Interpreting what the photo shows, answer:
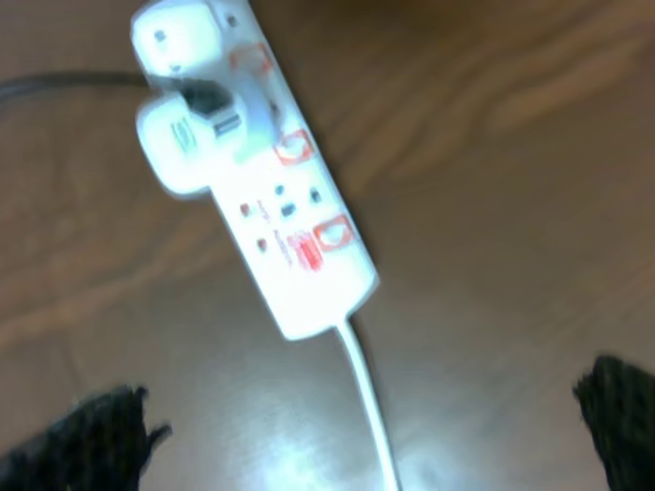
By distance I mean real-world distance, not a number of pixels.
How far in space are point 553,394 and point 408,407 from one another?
3.79 inches

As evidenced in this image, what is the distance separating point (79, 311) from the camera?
0.293 m

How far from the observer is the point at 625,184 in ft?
0.900

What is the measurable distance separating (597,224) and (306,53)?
8.47 inches

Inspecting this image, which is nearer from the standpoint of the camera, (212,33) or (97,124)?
(212,33)

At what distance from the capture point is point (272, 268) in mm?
261

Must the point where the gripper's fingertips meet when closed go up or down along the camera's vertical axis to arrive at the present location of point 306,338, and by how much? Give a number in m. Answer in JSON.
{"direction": "down", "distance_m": 0.026}

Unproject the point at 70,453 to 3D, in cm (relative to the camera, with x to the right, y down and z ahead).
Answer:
(-4.2, 3.4, 7.5)

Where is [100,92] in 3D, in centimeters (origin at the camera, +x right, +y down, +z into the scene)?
(-14.3, -9.7, 28.3)

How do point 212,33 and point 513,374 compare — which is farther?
point 513,374

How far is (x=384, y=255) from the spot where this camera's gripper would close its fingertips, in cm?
19.3

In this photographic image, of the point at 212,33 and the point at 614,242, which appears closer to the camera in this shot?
the point at 212,33

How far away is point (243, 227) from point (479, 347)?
169 millimetres

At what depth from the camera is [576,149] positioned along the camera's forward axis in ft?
0.900

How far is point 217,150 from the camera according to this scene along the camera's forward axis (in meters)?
0.224

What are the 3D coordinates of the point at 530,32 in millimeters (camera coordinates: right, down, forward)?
(128, -135, 272)

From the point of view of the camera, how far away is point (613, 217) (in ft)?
0.905

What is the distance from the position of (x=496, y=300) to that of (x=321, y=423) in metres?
0.140

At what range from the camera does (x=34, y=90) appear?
0.285 meters

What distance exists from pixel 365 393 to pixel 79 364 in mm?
187

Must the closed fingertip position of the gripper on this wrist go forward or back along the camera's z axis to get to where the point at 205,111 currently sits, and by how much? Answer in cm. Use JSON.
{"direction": "forward", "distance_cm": 12.2}

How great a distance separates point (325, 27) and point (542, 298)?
8.71 inches

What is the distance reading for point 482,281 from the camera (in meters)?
0.282

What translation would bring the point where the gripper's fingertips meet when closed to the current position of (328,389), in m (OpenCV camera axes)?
(-0.003, 0.060, 0.195)

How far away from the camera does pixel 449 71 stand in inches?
10.84
